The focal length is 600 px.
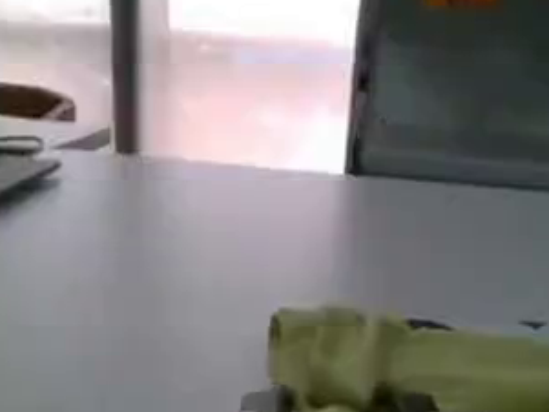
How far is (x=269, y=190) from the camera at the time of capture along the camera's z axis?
567 millimetres

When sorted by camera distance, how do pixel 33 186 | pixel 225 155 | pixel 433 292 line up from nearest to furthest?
pixel 433 292 < pixel 33 186 < pixel 225 155

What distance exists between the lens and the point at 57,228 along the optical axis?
421 millimetres

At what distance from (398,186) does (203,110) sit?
1.292 meters

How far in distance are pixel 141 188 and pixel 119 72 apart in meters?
1.385

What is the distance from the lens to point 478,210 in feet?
1.788

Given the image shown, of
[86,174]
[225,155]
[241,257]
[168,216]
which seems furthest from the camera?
[225,155]

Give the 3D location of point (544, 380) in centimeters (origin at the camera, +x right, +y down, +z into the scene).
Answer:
(10.6, 6.8, 22.6)

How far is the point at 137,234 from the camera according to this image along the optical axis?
419 mm

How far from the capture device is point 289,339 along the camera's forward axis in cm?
24.9

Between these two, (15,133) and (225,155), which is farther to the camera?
(225,155)

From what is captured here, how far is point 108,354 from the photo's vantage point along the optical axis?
25.6cm

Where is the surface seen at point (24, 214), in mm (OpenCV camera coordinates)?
(-183, 7, 450)

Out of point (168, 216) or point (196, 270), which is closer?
point (196, 270)

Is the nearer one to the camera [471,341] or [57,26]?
[471,341]

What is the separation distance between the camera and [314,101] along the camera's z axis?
176.5cm

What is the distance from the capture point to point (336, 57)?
1721mm

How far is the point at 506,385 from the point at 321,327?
77mm

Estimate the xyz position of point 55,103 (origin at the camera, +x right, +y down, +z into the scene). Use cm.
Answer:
(-59.5, -27.7, 169.8)

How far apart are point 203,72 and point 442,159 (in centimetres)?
88.5

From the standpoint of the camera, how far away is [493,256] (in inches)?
16.34

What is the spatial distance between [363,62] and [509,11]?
1.913 feet

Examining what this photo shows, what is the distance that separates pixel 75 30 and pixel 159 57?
0.878 feet
